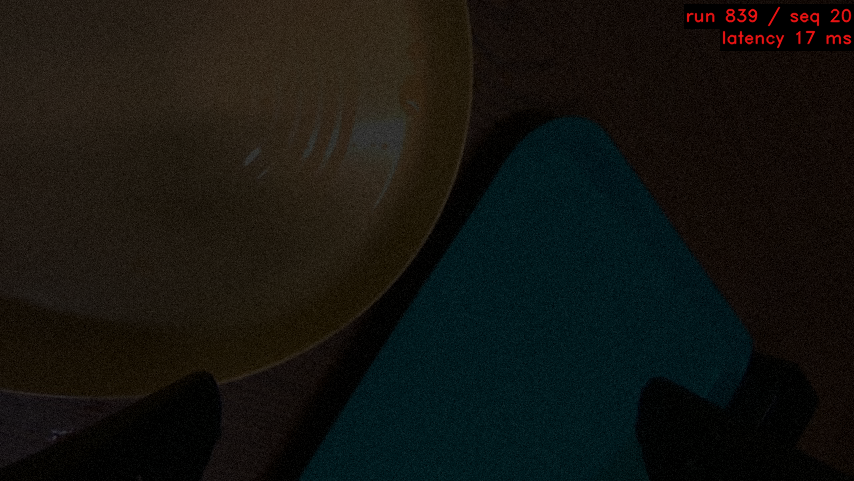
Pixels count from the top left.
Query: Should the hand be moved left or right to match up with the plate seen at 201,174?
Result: left
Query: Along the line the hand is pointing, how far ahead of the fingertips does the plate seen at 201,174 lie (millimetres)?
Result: 71 millimeters
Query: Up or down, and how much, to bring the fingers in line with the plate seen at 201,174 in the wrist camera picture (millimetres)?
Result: up: 28 millimeters
